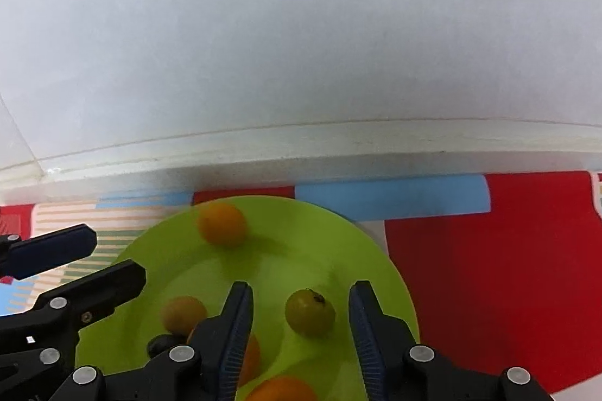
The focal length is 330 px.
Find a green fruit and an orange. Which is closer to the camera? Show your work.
Green fruit: pixel (310, 310), depth ≈ 17.5 cm
Orange: pixel (221, 224), depth ≈ 23.0 cm
Comparison: 17.5 < 23.0
Closer: green fruit
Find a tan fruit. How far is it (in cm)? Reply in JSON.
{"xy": [183, 314], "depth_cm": 18.2}
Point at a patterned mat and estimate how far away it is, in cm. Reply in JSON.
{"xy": [513, 272], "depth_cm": 20.1}
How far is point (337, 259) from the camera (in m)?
0.21
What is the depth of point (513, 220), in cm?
22.6
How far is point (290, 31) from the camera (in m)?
0.19
